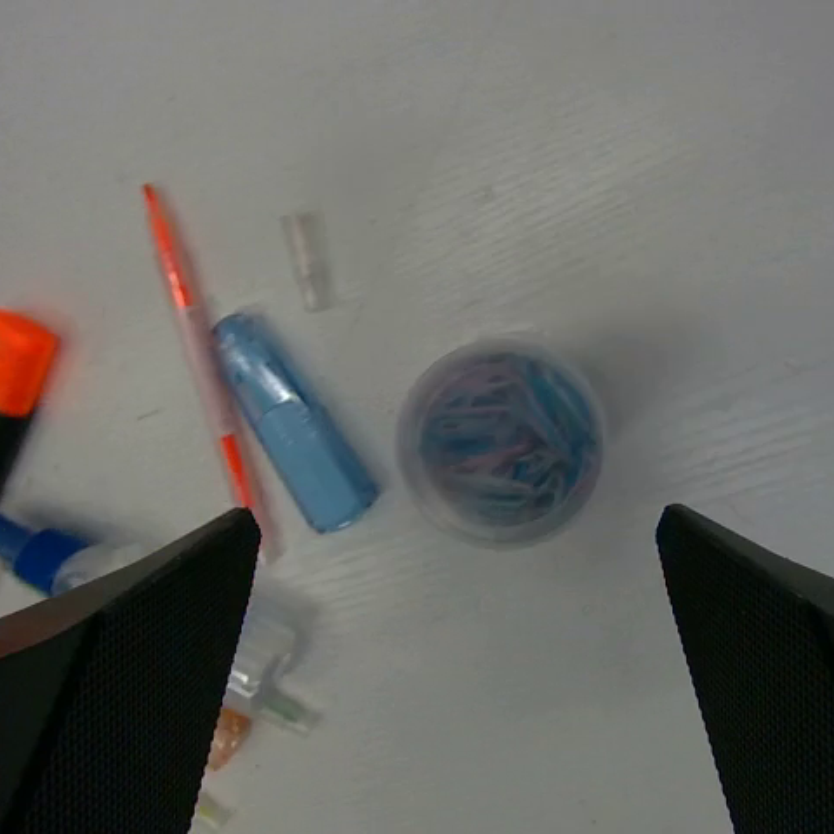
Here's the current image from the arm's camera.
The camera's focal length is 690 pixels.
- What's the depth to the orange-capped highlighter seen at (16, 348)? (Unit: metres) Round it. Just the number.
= 0.25
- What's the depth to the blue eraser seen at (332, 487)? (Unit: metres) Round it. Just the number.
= 0.24
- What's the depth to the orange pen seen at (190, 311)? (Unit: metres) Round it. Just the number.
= 0.24
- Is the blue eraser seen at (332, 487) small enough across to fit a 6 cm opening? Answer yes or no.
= yes
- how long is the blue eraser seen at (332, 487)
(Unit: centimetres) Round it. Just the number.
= 8
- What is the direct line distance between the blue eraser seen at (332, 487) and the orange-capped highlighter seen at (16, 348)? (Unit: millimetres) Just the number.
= 128
